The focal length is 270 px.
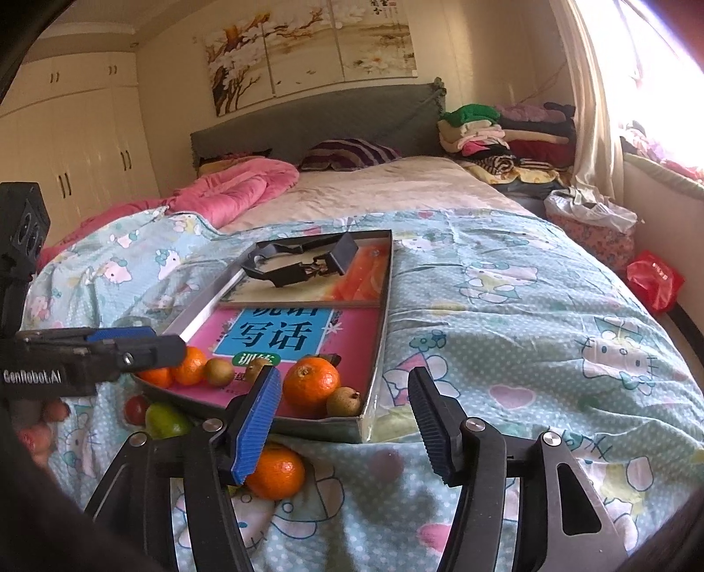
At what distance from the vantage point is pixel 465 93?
1596mm

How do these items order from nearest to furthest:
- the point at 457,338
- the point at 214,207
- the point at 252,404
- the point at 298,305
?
the point at 252,404 < the point at 457,338 < the point at 298,305 < the point at 214,207

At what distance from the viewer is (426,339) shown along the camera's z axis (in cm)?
21.8

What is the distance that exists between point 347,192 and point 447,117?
4.525 ft

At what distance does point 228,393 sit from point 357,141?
1.647 m

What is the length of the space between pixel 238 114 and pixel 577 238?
267.1 centimetres

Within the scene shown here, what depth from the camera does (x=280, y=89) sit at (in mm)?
1750

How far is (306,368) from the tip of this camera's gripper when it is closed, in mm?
52

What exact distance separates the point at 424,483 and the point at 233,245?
550mm

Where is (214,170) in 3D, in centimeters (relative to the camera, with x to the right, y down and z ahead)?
(-111.7, -109.3, 189.1)

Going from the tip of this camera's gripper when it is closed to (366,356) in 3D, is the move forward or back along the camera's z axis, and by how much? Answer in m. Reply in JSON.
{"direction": "forward", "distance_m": 0.093}

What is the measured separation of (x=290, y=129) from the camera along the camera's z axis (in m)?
1.805

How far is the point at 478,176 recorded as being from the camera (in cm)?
126.1

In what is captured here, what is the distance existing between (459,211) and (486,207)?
94 mm

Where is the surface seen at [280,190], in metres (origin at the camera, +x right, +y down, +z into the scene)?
(-0.289, -0.479, 1.084)

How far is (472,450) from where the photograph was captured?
0.215 ft

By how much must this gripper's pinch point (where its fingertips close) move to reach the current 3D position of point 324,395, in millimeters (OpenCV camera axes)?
(-16, 22, 33)

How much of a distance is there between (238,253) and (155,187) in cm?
284.0

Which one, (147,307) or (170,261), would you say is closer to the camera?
(147,307)

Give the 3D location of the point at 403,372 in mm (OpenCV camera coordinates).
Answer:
(44, 55, 204)

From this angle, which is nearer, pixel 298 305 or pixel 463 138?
pixel 298 305

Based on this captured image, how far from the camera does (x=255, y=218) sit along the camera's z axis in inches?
29.07

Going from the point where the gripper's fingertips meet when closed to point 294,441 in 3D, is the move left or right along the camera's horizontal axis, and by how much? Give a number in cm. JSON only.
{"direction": "left", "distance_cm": 3.5}

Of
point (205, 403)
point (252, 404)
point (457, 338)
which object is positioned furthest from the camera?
point (457, 338)

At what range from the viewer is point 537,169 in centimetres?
117.9

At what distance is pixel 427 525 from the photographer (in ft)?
0.329

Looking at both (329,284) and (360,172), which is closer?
(329,284)
